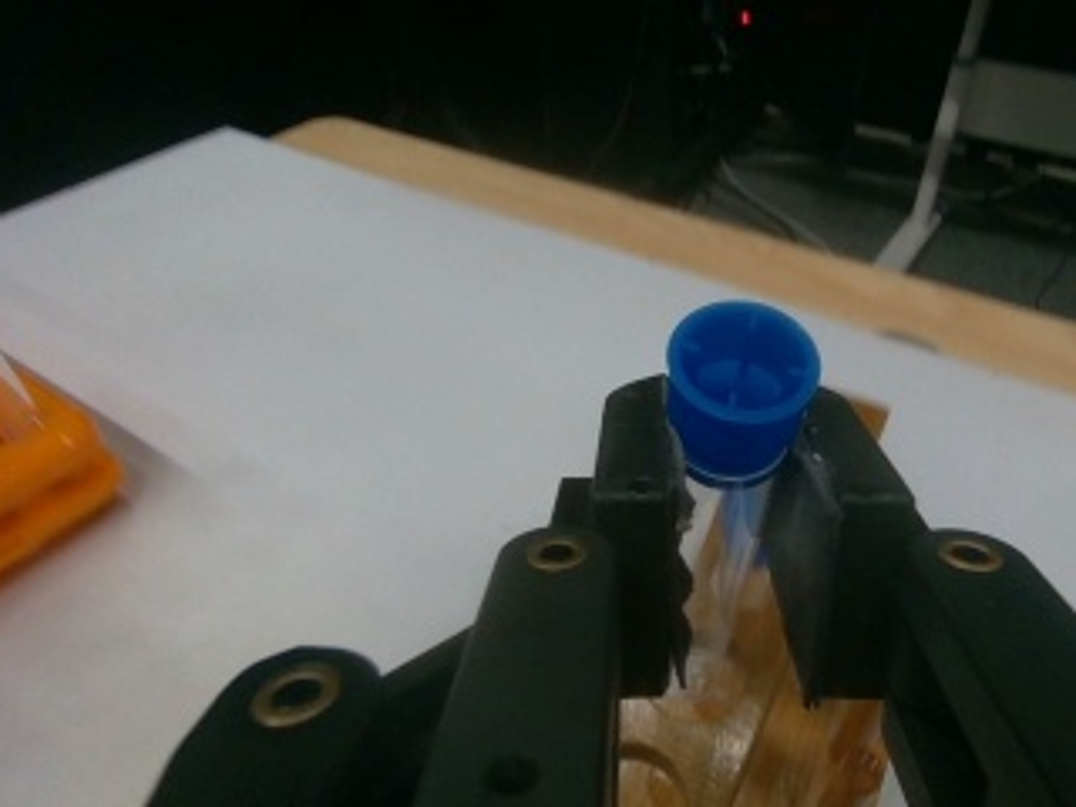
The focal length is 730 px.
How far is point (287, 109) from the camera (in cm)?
125.9
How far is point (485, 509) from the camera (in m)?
0.301
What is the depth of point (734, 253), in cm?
49.0
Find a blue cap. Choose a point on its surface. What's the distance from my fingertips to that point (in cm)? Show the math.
Where the fingertips would meet: pixel (705, 445), depth ≈ 11.2 cm
Blue cap: pixel (744, 364), depth ≈ 7.4 cm
Forward = object depth - fingertip depth = 7.4 - 11.2 = -3.8 cm
Right of the fingertips ≈ 0.1 cm
Down from the fingertips ≈ -1.0 cm
Total distance = √(forward² + right² + down²) = √((-3.8)² + 0.1² + (-1.0)²) = 3.9 cm
